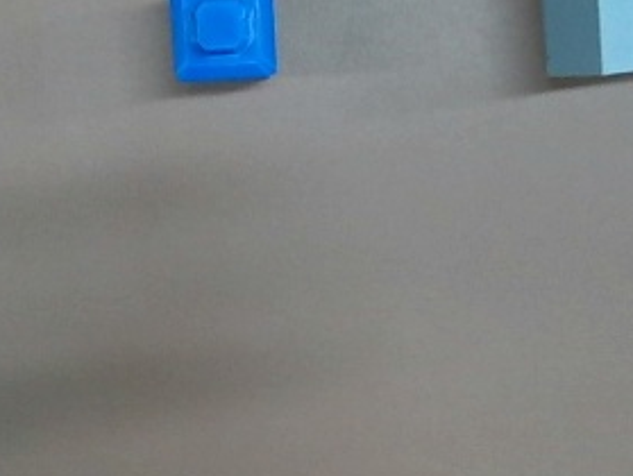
- Determine the distance from the surface at (606, 366) to the surface at (282, 187).
A. 17.8 inches
B. 1.8 inches
C. 3.8 inches
D. 8.2 inches
- D. 8.2 inches
- Taking depth into account, what's the distance between the surface at (232, 454) and the surface at (284, 434)?
A. 1.3 inches
B. 0.7 inches
- A. 1.3 inches
- Estimate how far the surface at (110, 411) lies from the surface at (568, 252) in the physical scene.
A. 23.3 inches
B. 10.6 inches
C. 15.7 inches
D. 7.1 inches
- B. 10.6 inches
- How far from the camera would you say the surface at (568, 252) is?
A. 33.2 inches
B. 19.1 inches
- B. 19.1 inches
- Range to the surface at (232, 454)?
A. 43.6 inches
B. 29.0 inches
C. 19.4 inches
- C. 19.4 inches
- What depth does the camera see the surface at (282, 187) at?
A. 18.5 inches
B. 35.0 inches
- A. 18.5 inches
- distance camera the surface at (284, 434)
A. 7.8 inches
B. 30.4 inches
C. 19.3 inches
D. 12.3 inches
- C. 19.3 inches
